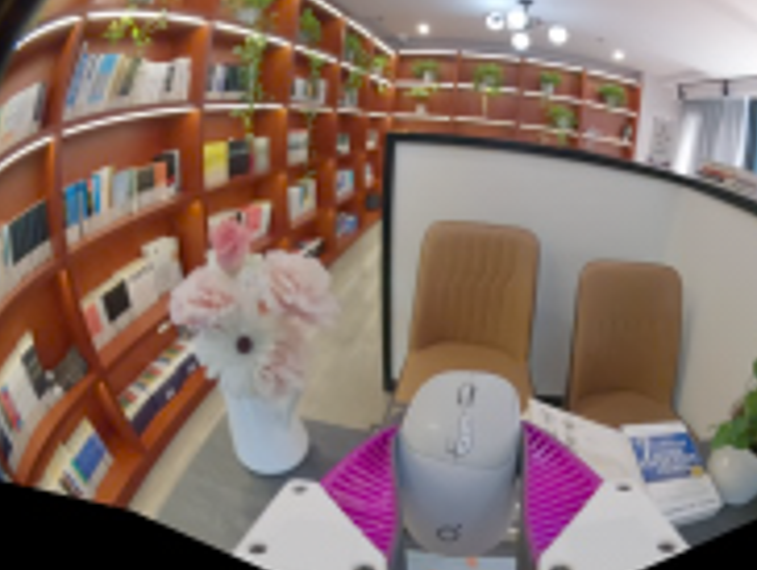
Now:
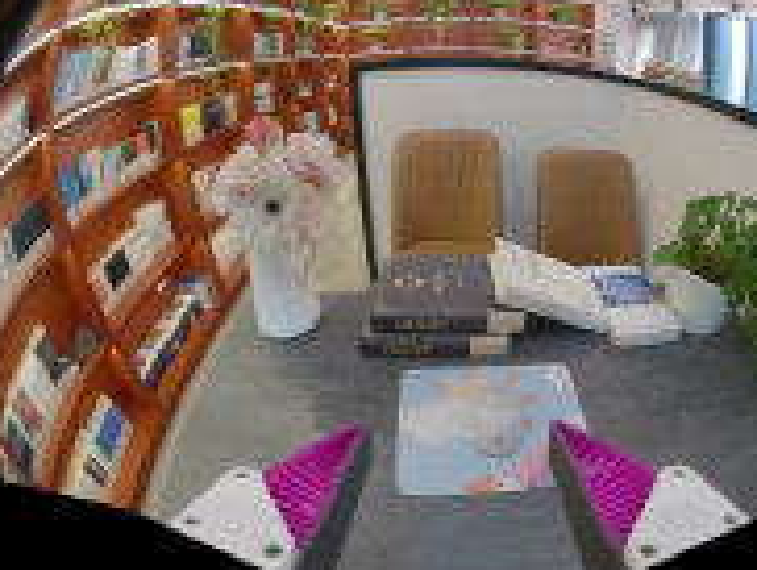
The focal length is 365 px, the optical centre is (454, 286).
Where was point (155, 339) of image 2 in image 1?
[149, 379]
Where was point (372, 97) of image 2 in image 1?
[406, 172]
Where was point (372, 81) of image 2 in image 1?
[408, 154]
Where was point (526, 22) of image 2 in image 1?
[573, 101]
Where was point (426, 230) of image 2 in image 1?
[447, 330]
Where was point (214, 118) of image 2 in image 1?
[241, 161]
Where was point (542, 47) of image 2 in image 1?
[588, 130]
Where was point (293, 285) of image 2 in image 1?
[274, 420]
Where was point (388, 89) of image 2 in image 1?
[425, 165]
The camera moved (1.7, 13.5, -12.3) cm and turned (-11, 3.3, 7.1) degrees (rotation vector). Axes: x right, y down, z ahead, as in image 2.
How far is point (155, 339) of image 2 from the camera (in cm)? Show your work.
Match in image 1: (149, 379)
Lens distortion: too large to triangulate
Depth ≈ 131.8 cm
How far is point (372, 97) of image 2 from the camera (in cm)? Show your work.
Match in image 1: (406, 172)
Lens distortion: too large to triangulate
Depth ≈ 129.6 cm
